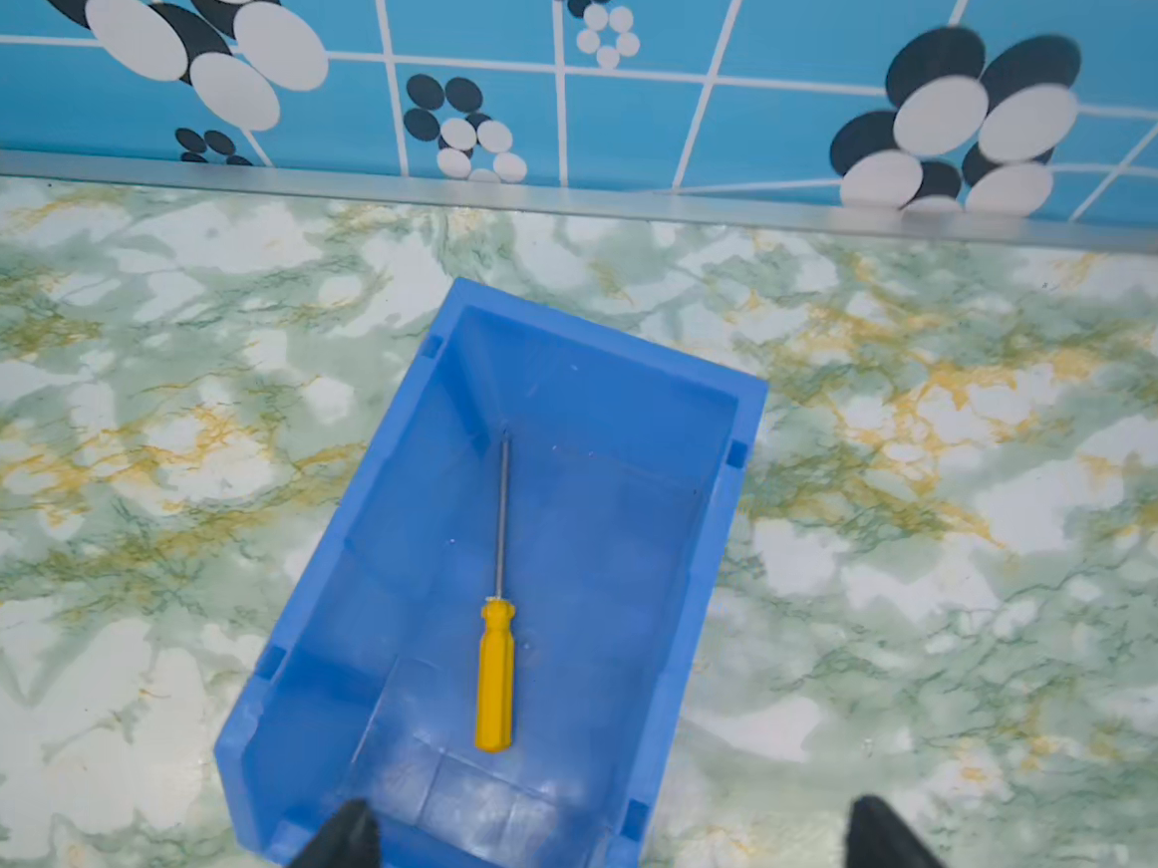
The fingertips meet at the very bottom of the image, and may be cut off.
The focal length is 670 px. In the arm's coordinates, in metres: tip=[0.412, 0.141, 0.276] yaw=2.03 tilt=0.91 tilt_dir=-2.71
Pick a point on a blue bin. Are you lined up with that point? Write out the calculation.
Blue bin: at (513, 834)
Going straight down, the gripper lands at: (565, 815)
Error right in the image ≈ -0.026 m
Error up in the image ≈ -0.007 m
Image right, in the arm's axes = (cos(yaw), sin(yaw)) = (cos(2.03), sin(2.03)) = (-0.443, 0.896)
Image up, in the arm's axes = (-sin(yaw), cos(yaw)) = (-0.896, -0.443)
Move = error right × image right + error up × image up = -0.026 × (-0.443, 0.896) + (-0.007) × (-0.896, -0.443) = (0.018, -0.020) m
New position = tip + move = (0.412, 0.141) + (0.018, -0.020) = (0.430, 0.121) m
Length of the move = √(0.018² + (-0.020)²) = 0.027 m
Lined up (within 0.02 m)? 0.027 ≥ 0.02, so no
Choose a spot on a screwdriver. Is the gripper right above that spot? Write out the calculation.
Screwdriver: at (500, 648)
Going straight down, the gripper lands at: (565, 815)
Error right in the image ≈ -0.034 m
Error up in the image ≈ 0.073 m
Image right, in the arm's axes = (cos(yaw), sin(yaw)) = (cos(2.03), sin(2.03)) = (-0.443, 0.896)
Image up, in the arm's axes = (-sin(yaw), cos(yaw)) = (-0.896, -0.443)
Move = error right × image right + error up × image up = -0.034 × (-0.443, 0.896) + 0.073 × (-0.896, -0.443) = (-0.050, -0.063) m
New position = tip + move = (0.412, 0.141) + (-0.050, -0.063) = (0.362, 0.078) m
Length of the move = √((-0.050)² + (-0.063)²) = 0.080 m
Lined up (within 0.02 m)? 0.080 ≥ 0.02, so no
